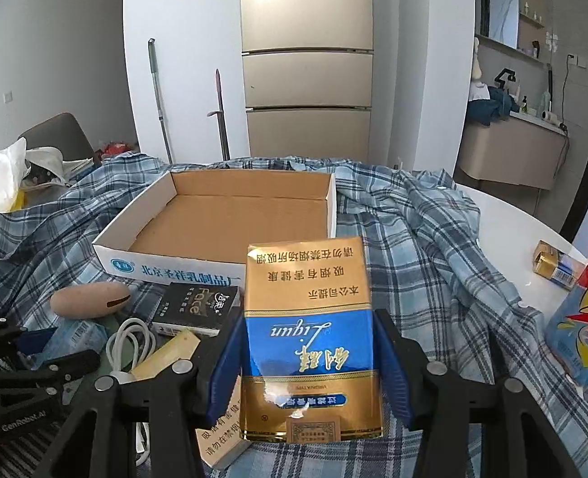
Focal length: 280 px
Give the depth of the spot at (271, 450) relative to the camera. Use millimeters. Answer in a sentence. From the lens, the spot at (271, 450) is about 132 mm away.
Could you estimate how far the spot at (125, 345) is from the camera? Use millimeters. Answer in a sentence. The z-distance from the camera to the spot at (125, 345) is 183 mm.
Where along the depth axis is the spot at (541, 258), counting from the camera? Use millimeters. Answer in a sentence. Seen from the camera, the spot at (541, 258) lies at a depth of 227 mm.
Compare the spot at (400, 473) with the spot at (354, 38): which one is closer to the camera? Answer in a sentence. For the spot at (400, 473) versus the spot at (354, 38), closer to the camera is the spot at (400, 473).
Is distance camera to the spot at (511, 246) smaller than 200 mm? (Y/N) N
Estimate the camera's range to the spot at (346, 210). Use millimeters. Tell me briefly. The scene depth at the spot at (346, 210) is 352 mm.
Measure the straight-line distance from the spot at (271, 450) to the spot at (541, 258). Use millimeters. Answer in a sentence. Between the spot at (271, 450) and the spot at (541, 258), the distance is 334 mm.
